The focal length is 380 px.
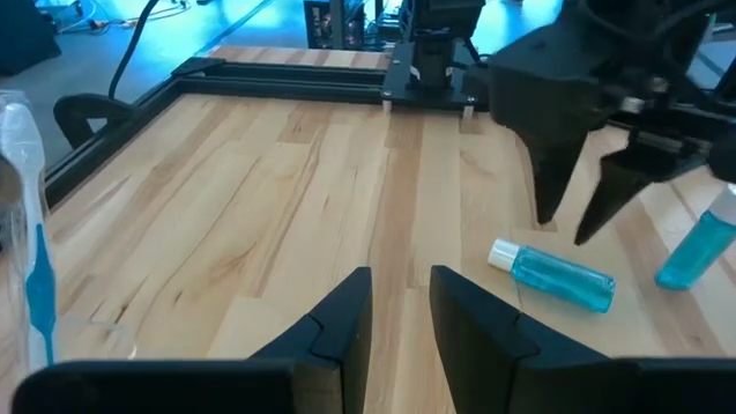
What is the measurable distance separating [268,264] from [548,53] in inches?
9.93

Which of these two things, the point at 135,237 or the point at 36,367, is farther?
the point at 135,237

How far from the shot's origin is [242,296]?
11.52 inches

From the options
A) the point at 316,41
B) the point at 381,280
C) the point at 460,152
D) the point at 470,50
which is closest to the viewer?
the point at 381,280

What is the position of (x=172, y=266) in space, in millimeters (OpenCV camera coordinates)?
(-166, 50, 316)

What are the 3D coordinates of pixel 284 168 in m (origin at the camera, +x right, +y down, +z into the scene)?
(-0.092, -0.043, 0.414)

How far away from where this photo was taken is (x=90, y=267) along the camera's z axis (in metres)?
0.316

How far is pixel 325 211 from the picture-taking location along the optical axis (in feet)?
1.190

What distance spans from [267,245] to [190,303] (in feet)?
0.251

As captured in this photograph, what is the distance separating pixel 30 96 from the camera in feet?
7.716

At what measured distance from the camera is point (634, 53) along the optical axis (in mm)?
151

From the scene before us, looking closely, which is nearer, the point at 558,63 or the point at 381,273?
the point at 558,63

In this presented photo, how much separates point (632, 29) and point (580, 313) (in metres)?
0.198

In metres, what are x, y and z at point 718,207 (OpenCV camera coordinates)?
(0.236, 0.000, 0.248)

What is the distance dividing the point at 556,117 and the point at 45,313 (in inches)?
9.63

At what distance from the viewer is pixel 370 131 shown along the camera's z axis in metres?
0.466

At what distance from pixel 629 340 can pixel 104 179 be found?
508 mm

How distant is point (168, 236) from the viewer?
1.119ft

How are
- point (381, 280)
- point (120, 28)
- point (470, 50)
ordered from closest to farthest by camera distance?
point (381, 280), point (470, 50), point (120, 28)

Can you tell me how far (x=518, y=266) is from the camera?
11.48 inches

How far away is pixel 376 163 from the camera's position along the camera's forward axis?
1.367 feet

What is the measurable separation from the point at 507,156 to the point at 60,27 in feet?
13.536

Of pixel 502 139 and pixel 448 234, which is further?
pixel 502 139
